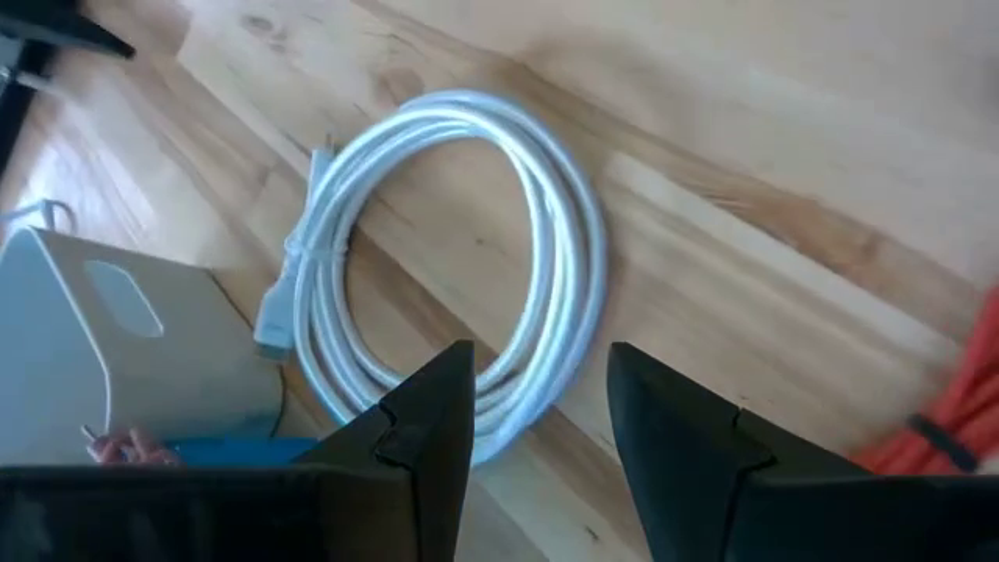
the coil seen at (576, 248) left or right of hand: right
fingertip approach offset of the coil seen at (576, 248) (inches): 2.7
